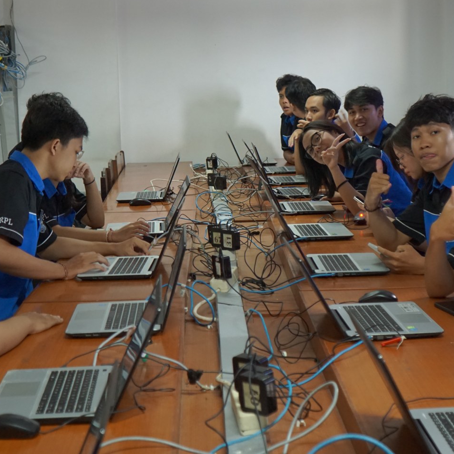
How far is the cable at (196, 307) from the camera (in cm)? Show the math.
Opposite edges: (196, 280), (208, 328)
Actual span ≈ 15.4 cm
Span in pixels = √((208 - 196)² + (328 - 280)²) = 49 px
Focal length ≈ 1010 px
Distance from the camera = focal length · actual span / span in pixels = 1010 · 15.4 / 49 = 317.4 cm
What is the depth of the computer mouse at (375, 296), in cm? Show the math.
Opposite edges: (358, 300), (397, 298)
Actual span ≈ 11.8 cm
Span in pixels = √((397 - 358)² + (300 - 298)²) = 39 px
Distance from the camera = focal length · actual span / span in pixels = 1010 · 11.8 / 39 = 305.6 cm
